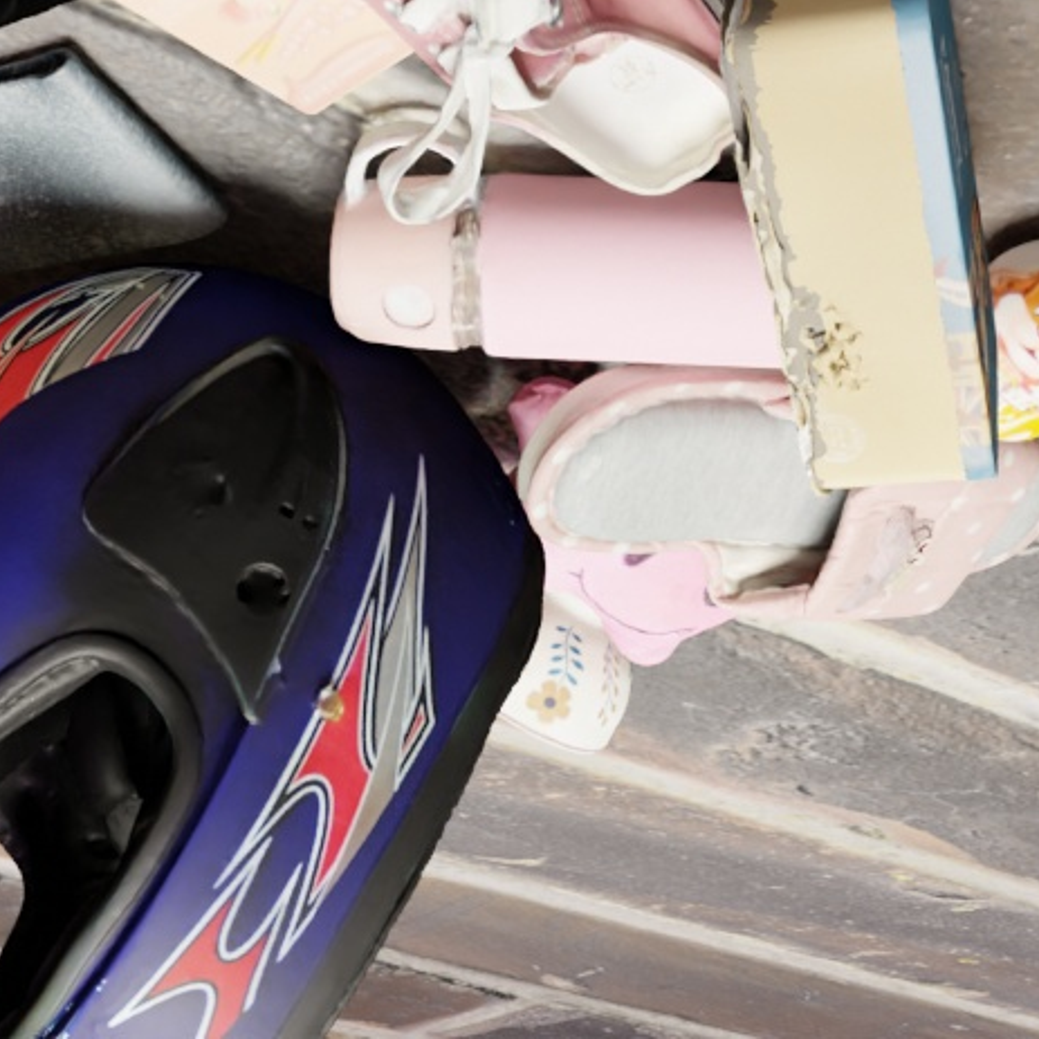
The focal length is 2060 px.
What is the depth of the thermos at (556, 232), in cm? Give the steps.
Edge pixels: (332, 223), (769, 286)
Physical size parallel to the image plane ≈ 15.4 cm
Size in the image = √((769 - 332)² + (286 - 223)²) = 442 px
Depth = focal length × physical size / size in the image = 2060 × 15.4 / 442 = 71.8 cm
